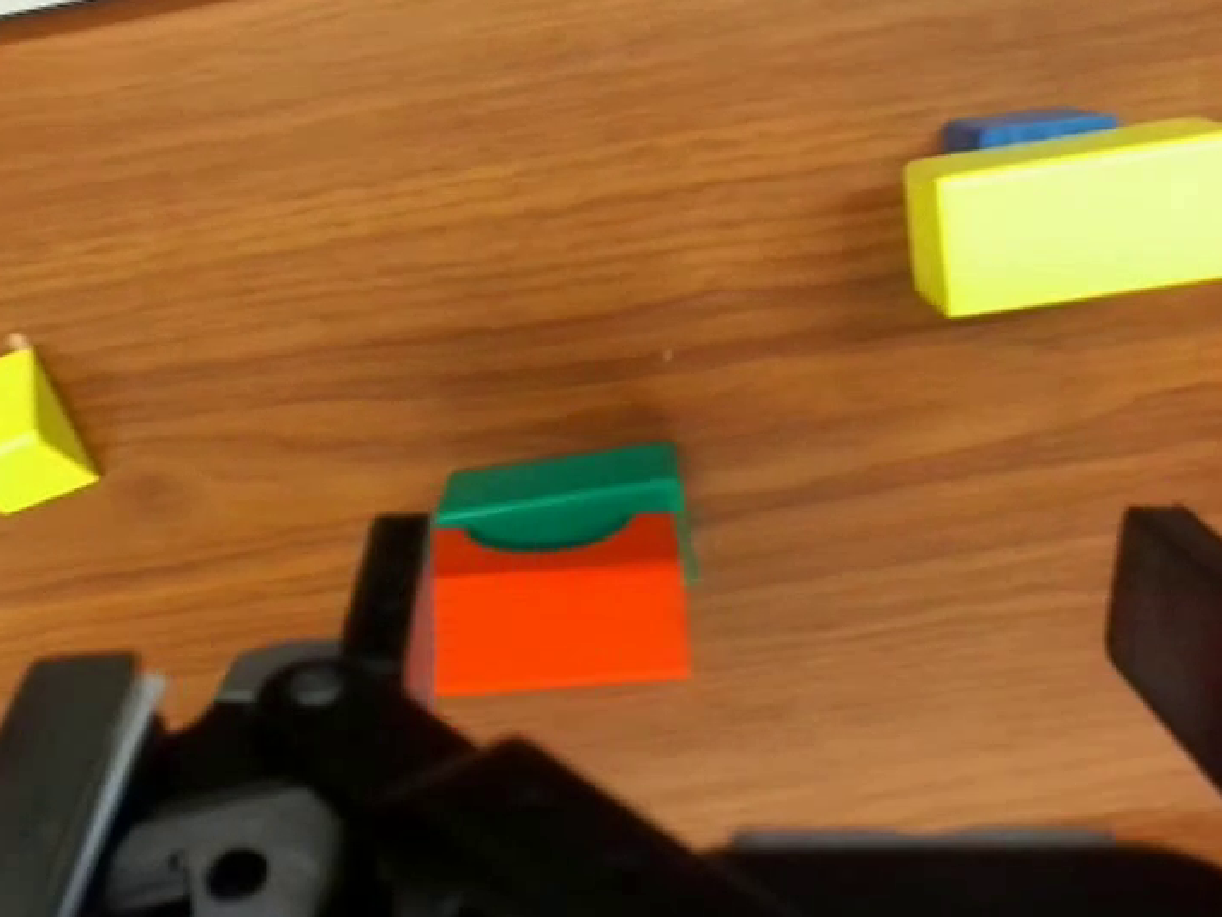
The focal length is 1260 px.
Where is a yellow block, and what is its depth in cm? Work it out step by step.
Position in the image: (1111, 211)
Edge pixels: (1073, 138), (1098, 295)
Span in the image = √((1098 - 1073)² + (295 - 138)²) = 159 px
True span ≈ 3.2 cm
Distance = focal length · true span / span in the image = 1260 · 3.2 / 159 = 25.4 cm
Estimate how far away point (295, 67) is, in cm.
30.5
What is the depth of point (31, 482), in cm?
32.8
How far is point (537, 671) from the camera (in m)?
0.27
